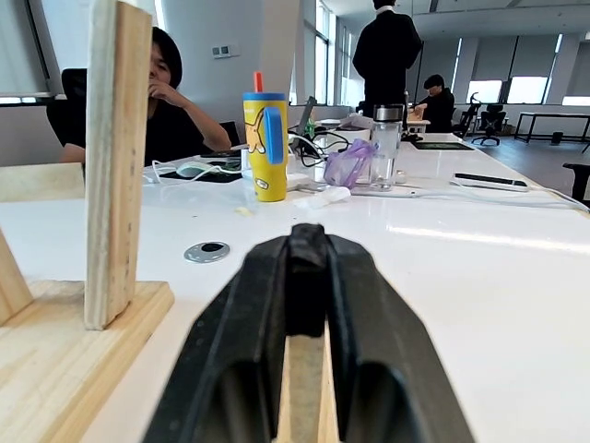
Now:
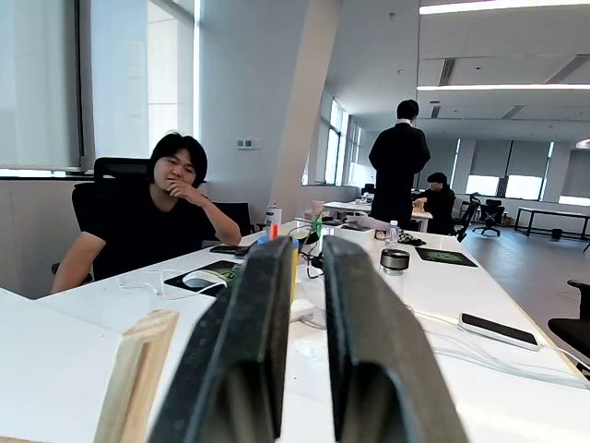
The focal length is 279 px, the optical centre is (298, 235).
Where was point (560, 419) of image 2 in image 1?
[547, 224]
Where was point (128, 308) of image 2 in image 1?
hidden
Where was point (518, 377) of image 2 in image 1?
[506, 205]
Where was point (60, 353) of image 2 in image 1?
[63, 215]
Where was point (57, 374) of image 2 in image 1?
[63, 225]
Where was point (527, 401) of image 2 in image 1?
[514, 217]
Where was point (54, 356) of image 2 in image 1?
[58, 216]
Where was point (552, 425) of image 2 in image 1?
[538, 227]
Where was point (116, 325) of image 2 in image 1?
hidden
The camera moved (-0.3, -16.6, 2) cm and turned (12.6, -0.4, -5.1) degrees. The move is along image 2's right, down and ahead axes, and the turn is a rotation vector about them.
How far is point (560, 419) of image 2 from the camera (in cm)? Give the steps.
Same point in image 1: (547, 224)
Lens distortion: too large to triangulate
Depth by eye ≈ 41.7 cm
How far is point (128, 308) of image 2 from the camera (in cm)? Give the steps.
Same point in image 1: hidden, so can't triangulate
Depth by eye ≈ 65.4 cm
